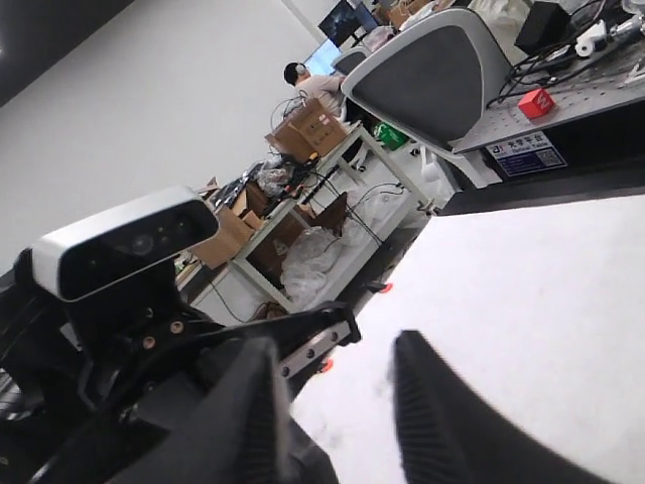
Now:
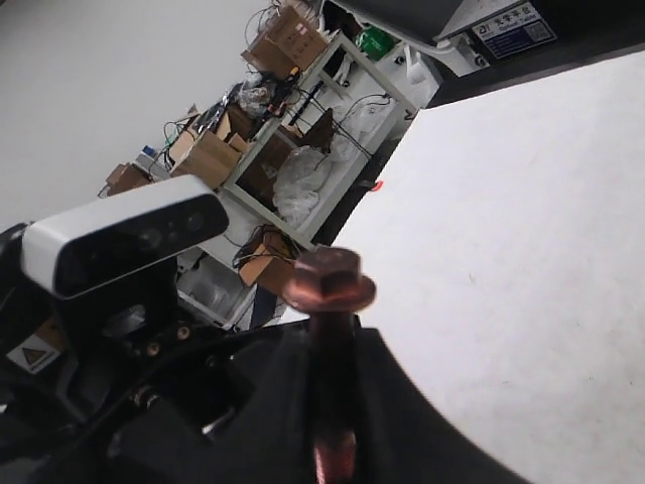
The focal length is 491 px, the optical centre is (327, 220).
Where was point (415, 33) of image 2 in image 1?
[432, 137]
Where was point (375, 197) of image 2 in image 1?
[383, 299]
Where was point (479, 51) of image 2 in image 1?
[492, 168]
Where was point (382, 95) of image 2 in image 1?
[396, 184]
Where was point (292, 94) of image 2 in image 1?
[310, 177]
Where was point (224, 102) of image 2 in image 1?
[243, 179]
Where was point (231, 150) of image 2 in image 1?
[244, 226]
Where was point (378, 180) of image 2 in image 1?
[387, 283]
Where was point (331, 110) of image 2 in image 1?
[345, 194]
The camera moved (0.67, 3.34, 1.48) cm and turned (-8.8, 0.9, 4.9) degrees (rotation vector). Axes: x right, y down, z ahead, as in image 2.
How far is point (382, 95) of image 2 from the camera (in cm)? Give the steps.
Same point in image 1: (396, 184)
Lens distortion: small
Without the rotation = (396, 184) rotated by (8.8, -0.9, -4.9) degrees = (383, 101)
Shift in y = 101 - 95 = 6 px, too small to triangulate
Estimated depth ≈ 256.8 cm
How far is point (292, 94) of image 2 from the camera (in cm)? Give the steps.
Same point in image 1: (310, 177)
Lens distortion: small
Without the rotation = (310, 177) rotated by (8.8, -0.9, -4.9) degrees = (295, 101)
Shift in y = 101 - 94 = 7 px, too small to triangulate
Estimated depth ≈ 226.6 cm
